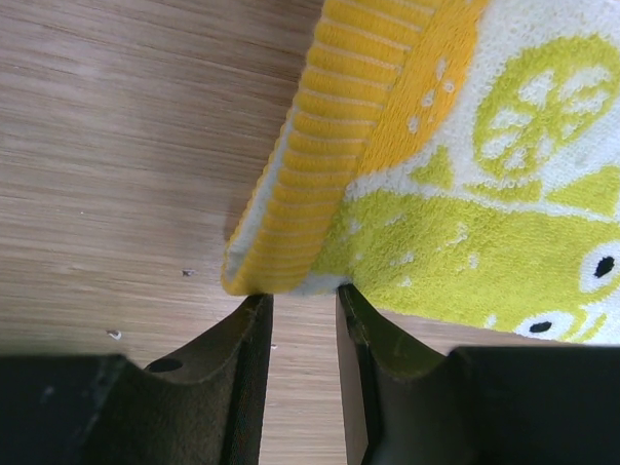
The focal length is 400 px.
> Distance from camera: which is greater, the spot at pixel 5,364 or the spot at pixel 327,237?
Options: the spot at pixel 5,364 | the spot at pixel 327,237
the spot at pixel 327,237
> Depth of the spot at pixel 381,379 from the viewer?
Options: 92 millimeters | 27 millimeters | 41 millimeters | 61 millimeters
61 millimeters
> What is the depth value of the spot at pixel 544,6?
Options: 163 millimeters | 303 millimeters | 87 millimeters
87 millimeters
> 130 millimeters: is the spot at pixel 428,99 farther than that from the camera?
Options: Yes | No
No
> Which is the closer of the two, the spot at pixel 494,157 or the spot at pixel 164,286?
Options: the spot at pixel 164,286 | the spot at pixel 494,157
the spot at pixel 494,157
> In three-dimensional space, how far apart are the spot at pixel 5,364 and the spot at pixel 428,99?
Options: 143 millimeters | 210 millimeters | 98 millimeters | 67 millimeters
98 millimeters
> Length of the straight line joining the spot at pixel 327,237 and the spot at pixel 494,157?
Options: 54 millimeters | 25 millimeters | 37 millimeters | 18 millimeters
54 millimeters
